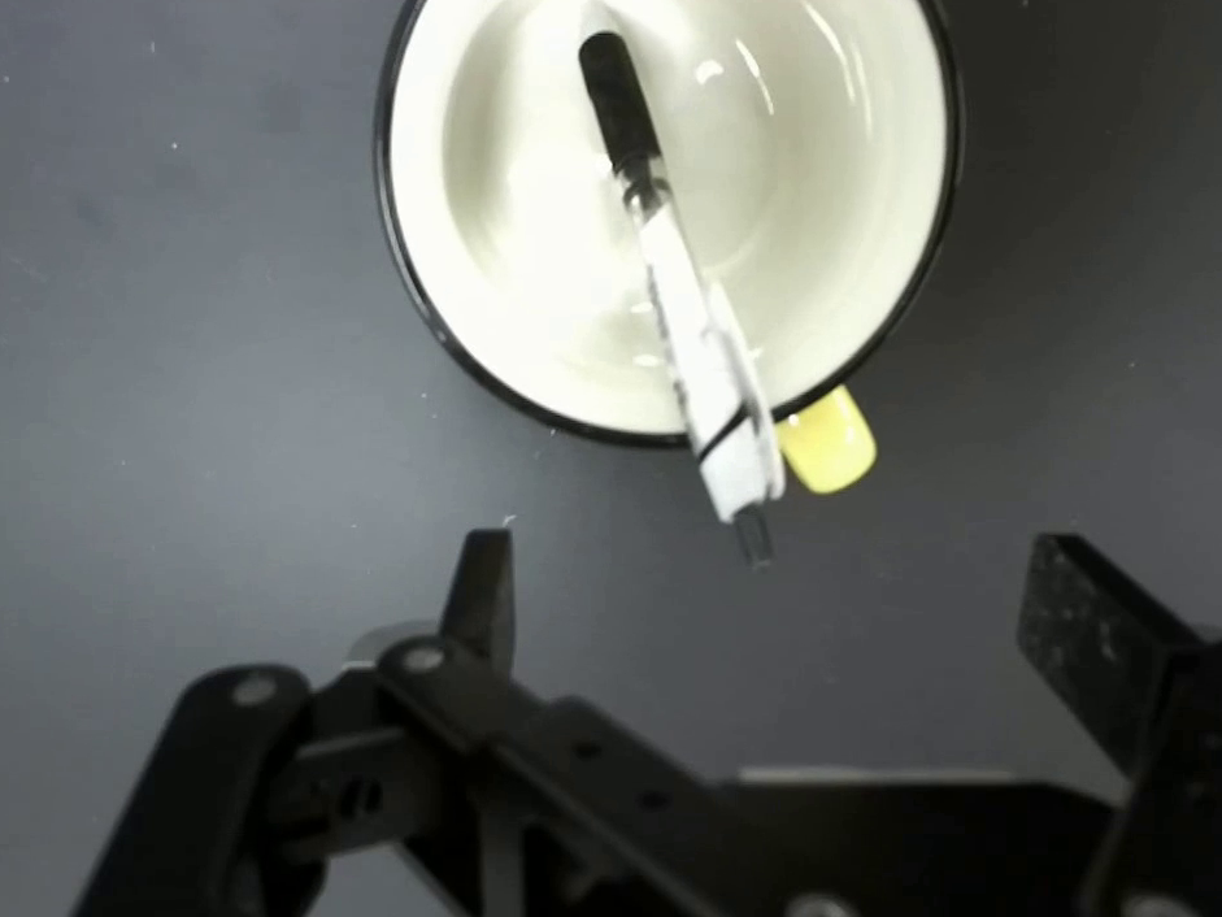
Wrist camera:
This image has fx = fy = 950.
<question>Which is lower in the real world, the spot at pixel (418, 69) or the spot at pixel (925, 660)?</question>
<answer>spot at pixel (925, 660)</answer>
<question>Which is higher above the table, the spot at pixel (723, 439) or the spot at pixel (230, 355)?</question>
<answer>spot at pixel (723, 439)</answer>
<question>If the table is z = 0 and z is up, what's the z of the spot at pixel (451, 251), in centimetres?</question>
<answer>8.1</answer>
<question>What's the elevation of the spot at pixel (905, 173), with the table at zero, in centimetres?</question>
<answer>8.2</answer>
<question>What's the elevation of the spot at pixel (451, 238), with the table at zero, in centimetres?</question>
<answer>7.9</answer>
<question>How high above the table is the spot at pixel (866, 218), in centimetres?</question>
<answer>7.5</answer>
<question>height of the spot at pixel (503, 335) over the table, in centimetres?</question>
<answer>8.4</answer>
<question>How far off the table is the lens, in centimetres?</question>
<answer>24.9</answer>
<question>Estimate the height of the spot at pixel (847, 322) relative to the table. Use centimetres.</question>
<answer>8.4</answer>
